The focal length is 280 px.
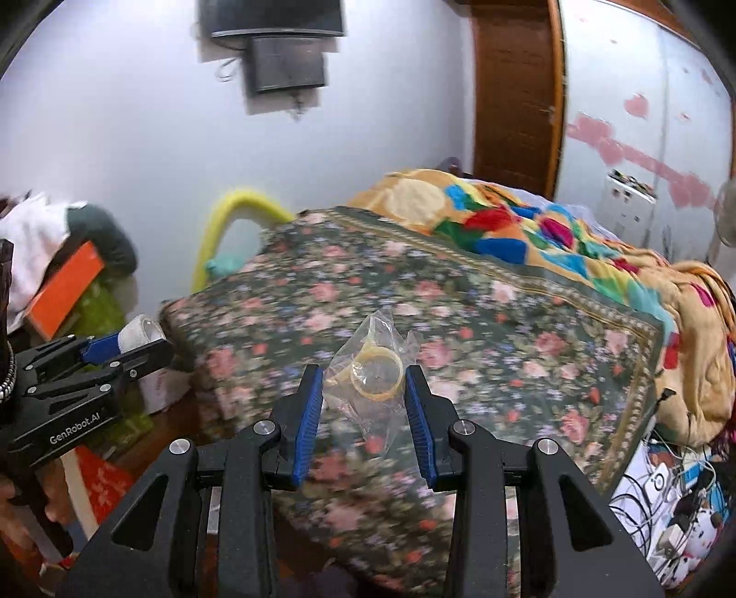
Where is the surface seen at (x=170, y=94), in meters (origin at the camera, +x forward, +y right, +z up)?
(0.673, -0.720, 0.798)

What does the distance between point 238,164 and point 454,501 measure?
52.26 inches

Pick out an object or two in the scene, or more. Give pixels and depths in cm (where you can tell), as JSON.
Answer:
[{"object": "roll", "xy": [138, 331], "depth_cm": 15.2}, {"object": "bedspread", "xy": [414, 313], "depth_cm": 53.7}, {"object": "yellowish tape ring", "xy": [375, 373]}]

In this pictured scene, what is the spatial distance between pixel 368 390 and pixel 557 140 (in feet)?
7.030

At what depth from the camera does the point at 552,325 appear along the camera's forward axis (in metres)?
0.433

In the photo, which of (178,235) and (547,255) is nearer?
(547,255)

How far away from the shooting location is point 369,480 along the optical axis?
12.22 inches

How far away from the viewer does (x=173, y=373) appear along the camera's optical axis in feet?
2.894

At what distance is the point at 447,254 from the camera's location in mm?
600

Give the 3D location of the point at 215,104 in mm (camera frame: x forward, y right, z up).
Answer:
(834, -589, 816)

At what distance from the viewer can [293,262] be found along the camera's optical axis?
2.227ft

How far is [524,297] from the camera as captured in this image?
49.0 cm

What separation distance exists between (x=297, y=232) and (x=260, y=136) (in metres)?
0.704

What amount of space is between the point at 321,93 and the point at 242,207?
725mm

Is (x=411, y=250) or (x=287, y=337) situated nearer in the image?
(x=287, y=337)

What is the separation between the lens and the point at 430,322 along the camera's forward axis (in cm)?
51.1

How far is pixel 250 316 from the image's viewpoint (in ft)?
1.723

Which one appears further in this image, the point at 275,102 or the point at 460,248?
the point at 275,102
